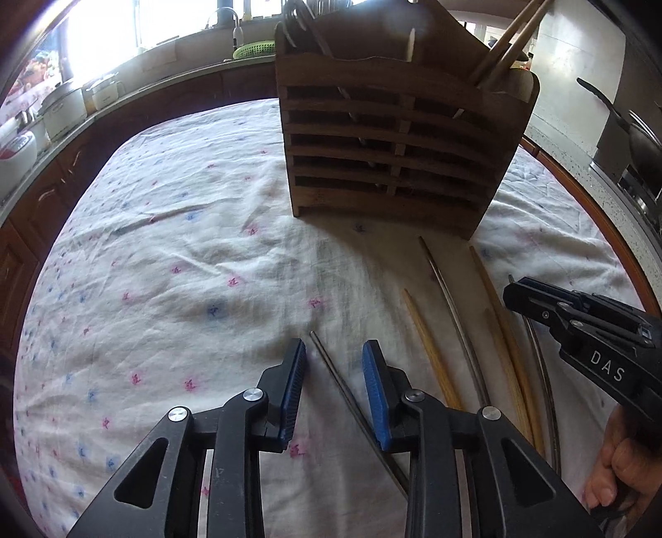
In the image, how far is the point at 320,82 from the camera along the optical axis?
10.2 centimetres

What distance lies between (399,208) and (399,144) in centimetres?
5.0

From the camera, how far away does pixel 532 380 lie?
0.375 ft

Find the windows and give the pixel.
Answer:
(108,29)

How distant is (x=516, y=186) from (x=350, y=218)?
23.6cm

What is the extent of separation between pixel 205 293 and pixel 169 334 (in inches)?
1.34

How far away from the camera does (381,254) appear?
0.16 metres

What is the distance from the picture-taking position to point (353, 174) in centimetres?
14.9

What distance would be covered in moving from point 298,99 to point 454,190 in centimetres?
11.1

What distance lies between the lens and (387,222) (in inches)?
7.10

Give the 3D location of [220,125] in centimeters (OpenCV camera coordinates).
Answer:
(-17.0, -23.4, 29.8)

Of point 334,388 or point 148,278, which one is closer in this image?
point 334,388

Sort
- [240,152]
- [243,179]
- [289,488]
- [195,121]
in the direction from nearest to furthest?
[289,488], [243,179], [240,152], [195,121]

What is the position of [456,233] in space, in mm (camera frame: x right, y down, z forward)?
(94, -38, 179)

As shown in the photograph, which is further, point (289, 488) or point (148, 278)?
point (148, 278)

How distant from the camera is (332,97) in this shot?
0.11 meters

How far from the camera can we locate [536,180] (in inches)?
10.51

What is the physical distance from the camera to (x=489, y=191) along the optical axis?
0.14 meters
